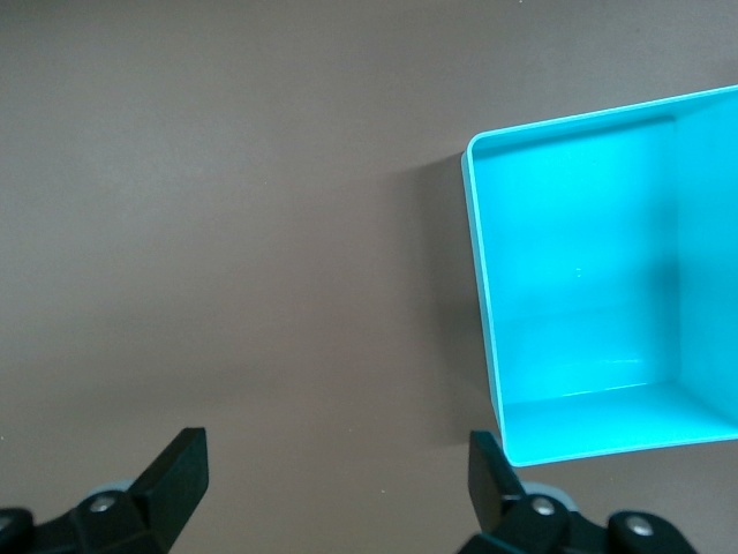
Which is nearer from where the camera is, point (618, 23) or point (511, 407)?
point (618, 23)

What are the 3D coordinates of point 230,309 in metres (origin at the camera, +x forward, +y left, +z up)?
(0.519, 0.165, -0.036)

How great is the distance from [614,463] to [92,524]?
597mm

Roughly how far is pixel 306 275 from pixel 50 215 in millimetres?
300

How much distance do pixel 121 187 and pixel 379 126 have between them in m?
0.29

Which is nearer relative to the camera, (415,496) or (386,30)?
(386,30)

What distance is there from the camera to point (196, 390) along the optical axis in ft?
1.78

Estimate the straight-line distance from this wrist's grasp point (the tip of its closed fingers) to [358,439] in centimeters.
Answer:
41.0

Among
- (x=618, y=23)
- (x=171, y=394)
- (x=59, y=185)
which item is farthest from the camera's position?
(x=171, y=394)

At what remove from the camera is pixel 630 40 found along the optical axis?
44.1 centimetres

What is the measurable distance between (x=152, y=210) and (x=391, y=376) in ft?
1.09

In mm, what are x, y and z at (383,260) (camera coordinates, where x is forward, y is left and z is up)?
(500, -13, 21)

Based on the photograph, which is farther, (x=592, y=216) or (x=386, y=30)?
(x=592, y=216)

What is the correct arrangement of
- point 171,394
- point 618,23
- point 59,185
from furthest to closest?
point 171,394, point 59,185, point 618,23

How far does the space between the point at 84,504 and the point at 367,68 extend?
448 mm

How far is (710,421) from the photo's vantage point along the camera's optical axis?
43.3 cm

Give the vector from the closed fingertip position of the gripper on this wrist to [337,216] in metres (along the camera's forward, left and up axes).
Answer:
(0.327, 0.027, 0.128)

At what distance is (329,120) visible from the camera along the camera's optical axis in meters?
0.47

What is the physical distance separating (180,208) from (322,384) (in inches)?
10.24

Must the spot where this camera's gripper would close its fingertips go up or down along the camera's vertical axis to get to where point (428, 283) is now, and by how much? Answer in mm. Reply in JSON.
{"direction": "up", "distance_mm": 55}

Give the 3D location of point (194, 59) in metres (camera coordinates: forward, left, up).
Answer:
(0.460, 0.185, 0.228)

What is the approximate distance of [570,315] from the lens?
1.655ft

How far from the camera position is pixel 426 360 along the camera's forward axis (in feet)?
1.72

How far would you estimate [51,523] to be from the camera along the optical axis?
0.11m

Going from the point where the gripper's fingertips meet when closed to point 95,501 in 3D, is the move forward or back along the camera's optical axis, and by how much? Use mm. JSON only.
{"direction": "back", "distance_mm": 59}

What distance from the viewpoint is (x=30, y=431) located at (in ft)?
1.85

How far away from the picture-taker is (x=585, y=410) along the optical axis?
0.49m
